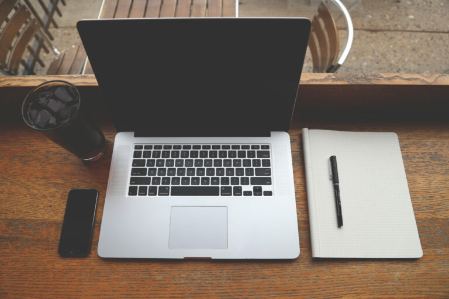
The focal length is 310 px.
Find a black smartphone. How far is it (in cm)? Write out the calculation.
Location: (78, 223)
Edges: (71, 256), (85, 189)
Span in pixels = sqrt((85 - 71)^2 + (256 - 189)^2) = 68 px
True span: about 12.4 cm
Distance = focal length * true span / span in pixels = 310 * 12.4 / 68 = 56.5 cm
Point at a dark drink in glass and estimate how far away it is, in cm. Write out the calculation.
Location: (64, 119)
Edges: (32, 90), (102, 155)
Span in pixels = sqrt((102 - 32)^2 + (155 - 90)^2) = 96 px
True span: about 17.2 cm
Distance = focal length * true span / span in pixels = 310 * 17.2 / 96 = 55.5 cm
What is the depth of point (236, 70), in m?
0.51
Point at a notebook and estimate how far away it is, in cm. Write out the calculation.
Location: (359, 197)
Edges: (332, 131), (384, 257)
Span in pixels = sqrt((384 - 332)^2 + (257 - 131)^2) = 136 px
True span: about 25.4 cm
Distance = focal length * true span / span in pixels = 310 * 25.4 / 136 = 57.9 cm
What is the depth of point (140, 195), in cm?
58.4
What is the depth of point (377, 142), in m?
0.63
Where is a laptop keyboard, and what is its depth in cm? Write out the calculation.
Location: (201, 170)
Edges: (131, 171), (270, 170)
Span in pixels = sqrt((270 - 131)^2 + (171 - 170)^2) = 139 px
True span: about 26.5 cm
Distance = focal length * true span / span in pixels = 310 * 26.5 / 139 = 59.1 cm
